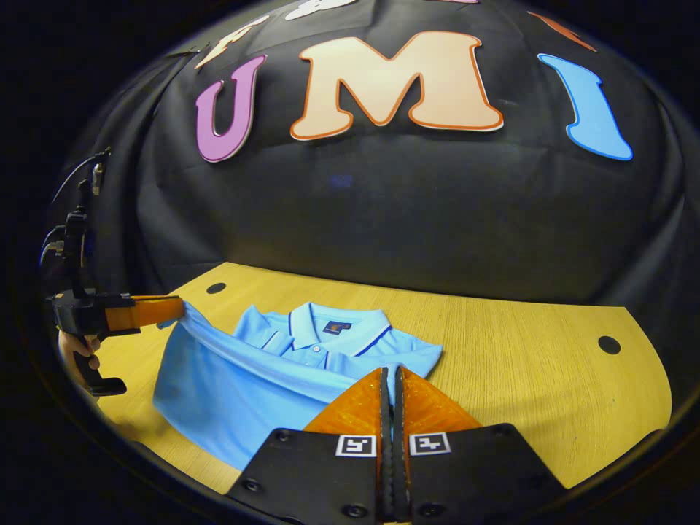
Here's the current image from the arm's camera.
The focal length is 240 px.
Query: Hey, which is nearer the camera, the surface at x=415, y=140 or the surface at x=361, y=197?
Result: Of the surface at x=361, y=197 and the surface at x=415, y=140, the one nearer the lens is the surface at x=415, y=140.
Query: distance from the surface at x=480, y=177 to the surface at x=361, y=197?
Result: The distance separating the surface at x=480, y=177 and the surface at x=361, y=197 is roughly 21.3 cm.
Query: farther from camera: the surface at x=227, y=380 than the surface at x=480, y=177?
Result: Nope
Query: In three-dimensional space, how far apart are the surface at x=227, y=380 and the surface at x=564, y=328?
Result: distance from the surface at x=227, y=380 to the surface at x=564, y=328 is roughly 56.0 cm
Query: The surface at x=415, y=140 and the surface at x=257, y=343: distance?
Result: The distance separating the surface at x=415, y=140 and the surface at x=257, y=343 is roughly 45.6 cm.
